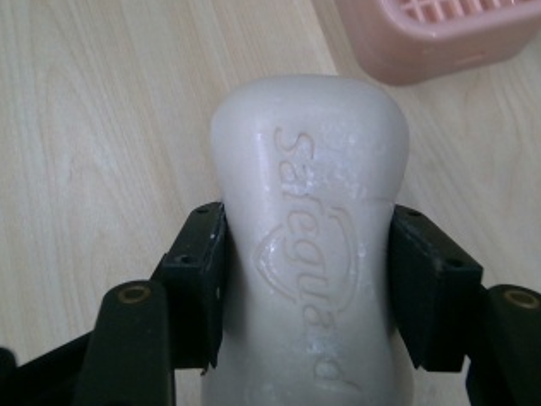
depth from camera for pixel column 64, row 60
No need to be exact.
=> 7 in
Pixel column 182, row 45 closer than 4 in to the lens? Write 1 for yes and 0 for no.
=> 0
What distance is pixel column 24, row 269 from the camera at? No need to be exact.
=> 6 in
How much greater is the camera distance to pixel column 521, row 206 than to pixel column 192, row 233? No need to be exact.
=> 3 in
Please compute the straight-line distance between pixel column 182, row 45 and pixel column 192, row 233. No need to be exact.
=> 5 in
